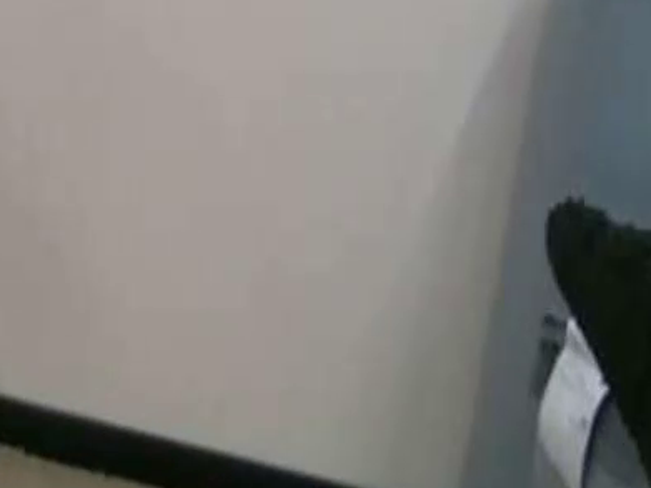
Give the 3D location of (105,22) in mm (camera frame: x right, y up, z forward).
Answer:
(-251, 192, 901)

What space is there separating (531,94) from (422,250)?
17.8cm

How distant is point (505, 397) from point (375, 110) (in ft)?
0.890

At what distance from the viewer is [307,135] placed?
0.950m

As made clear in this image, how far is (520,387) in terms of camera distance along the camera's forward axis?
2.830 feet

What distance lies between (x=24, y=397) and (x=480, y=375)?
21.19 inches

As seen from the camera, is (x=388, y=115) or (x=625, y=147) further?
(x=388, y=115)

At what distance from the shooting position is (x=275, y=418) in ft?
3.223

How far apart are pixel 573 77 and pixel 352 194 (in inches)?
9.71

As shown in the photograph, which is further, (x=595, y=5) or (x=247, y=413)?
(x=247, y=413)

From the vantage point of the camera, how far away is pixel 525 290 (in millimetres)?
889

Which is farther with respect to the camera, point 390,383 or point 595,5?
point 390,383

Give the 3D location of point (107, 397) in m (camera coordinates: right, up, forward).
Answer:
(-0.261, -0.139, 0.948)

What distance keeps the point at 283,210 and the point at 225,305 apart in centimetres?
10.8

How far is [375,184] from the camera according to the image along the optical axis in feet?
3.171

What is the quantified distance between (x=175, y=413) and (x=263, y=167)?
0.246m

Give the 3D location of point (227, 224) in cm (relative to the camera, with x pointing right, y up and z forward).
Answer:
(-11.6, 1.8, 94.7)

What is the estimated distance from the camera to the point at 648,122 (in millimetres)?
818

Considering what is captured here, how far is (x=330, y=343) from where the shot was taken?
0.981 metres

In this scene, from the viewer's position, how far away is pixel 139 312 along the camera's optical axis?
37.12 inches

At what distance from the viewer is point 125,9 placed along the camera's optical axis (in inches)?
35.53
